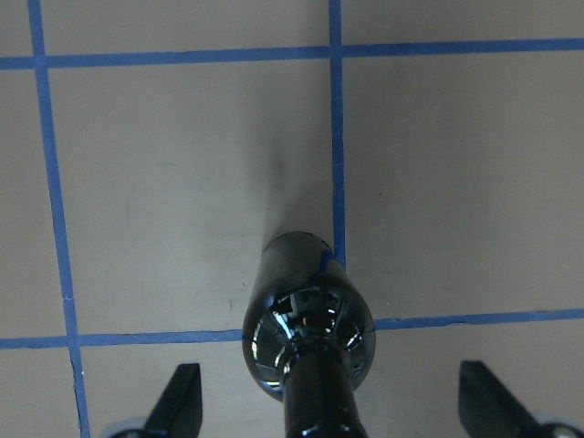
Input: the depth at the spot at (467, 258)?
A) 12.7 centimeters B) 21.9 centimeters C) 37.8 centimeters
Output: C
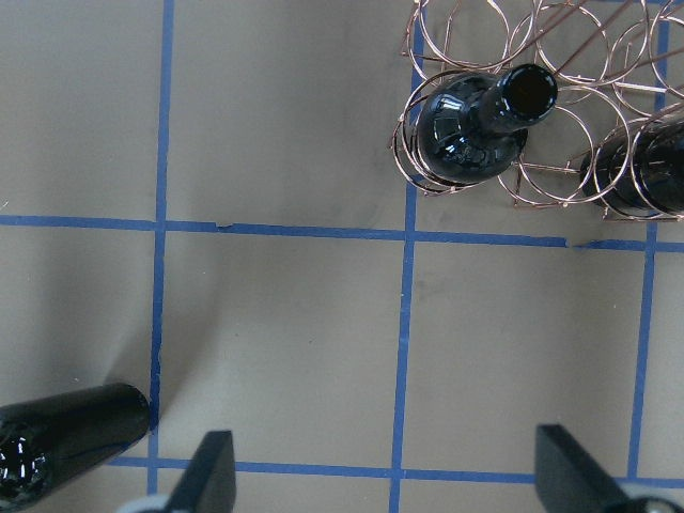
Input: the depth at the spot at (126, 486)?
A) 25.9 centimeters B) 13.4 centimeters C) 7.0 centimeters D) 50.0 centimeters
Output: D
